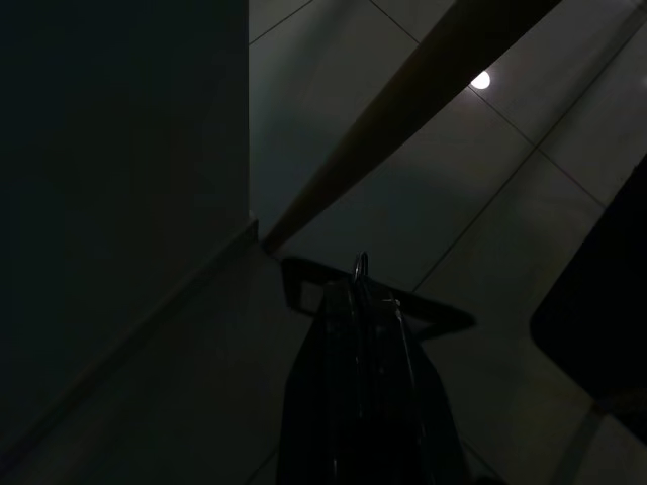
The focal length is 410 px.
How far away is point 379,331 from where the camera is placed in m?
0.081

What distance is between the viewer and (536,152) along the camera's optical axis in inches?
31.55

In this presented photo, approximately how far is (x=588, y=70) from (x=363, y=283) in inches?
40.67

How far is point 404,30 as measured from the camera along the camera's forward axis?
82.7 centimetres

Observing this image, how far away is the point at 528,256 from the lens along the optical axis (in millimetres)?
758

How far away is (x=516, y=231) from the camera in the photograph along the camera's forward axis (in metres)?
0.768

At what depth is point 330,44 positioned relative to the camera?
79.9 centimetres

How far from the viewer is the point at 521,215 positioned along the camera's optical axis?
77.9 centimetres

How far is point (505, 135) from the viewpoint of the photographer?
826 mm

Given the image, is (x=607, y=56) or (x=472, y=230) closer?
(x=472, y=230)

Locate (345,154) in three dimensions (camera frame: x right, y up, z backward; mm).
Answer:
(18, 77, -339)

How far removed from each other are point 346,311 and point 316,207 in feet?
1.228

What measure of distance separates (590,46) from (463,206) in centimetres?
51.3

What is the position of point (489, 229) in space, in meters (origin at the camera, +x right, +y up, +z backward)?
(0.314, 0.030, -0.757)

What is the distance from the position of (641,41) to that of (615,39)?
0.068m

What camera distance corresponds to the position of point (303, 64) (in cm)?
77.9

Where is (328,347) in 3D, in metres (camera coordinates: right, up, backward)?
(0.001, -0.020, -0.079)

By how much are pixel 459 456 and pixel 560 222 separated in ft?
2.836
